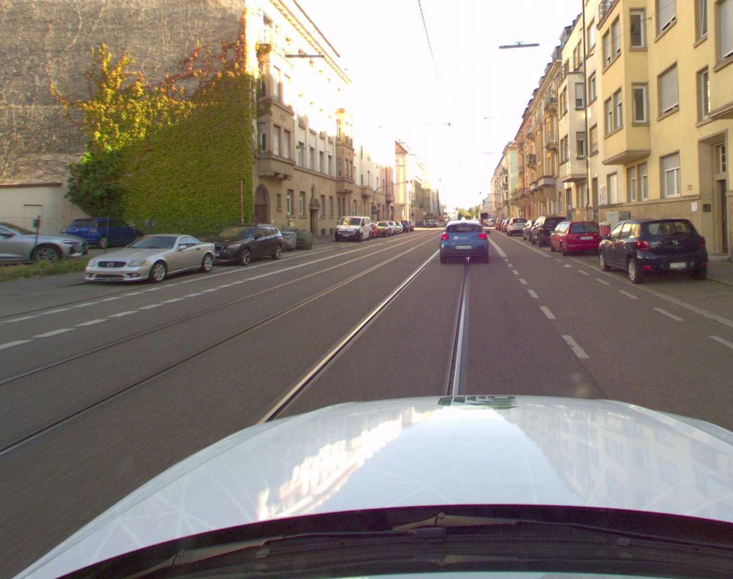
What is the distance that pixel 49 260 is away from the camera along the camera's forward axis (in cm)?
1795

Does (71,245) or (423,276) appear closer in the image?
(423,276)

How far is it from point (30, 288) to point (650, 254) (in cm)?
1509

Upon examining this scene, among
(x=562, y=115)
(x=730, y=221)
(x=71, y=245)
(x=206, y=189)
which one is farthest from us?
(x=562, y=115)

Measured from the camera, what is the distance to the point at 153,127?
28874 millimetres

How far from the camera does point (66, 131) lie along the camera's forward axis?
1182 inches

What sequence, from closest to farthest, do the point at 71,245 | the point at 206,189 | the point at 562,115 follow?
1. the point at 71,245
2. the point at 206,189
3. the point at 562,115

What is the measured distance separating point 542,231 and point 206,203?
18.6 m

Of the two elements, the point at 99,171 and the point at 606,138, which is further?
the point at 99,171

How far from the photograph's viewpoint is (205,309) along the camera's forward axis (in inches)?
374

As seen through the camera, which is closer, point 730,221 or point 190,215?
point 730,221

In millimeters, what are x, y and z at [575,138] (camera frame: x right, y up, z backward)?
(13497, 9470, -27748)

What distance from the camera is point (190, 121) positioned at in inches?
1113

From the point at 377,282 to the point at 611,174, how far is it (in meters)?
18.0

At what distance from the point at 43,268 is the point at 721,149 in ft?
68.2

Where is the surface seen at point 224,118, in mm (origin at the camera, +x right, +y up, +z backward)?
(-7640, 9526, -27870)

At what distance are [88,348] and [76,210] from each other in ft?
88.5

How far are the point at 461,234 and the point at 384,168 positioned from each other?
53.7 m

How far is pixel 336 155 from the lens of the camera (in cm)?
4413

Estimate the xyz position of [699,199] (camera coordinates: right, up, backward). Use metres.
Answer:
(10.77, 2.73, -13.35)

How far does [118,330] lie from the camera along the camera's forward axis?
8280 millimetres

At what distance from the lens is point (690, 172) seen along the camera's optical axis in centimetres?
1388

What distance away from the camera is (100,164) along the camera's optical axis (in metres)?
29.6
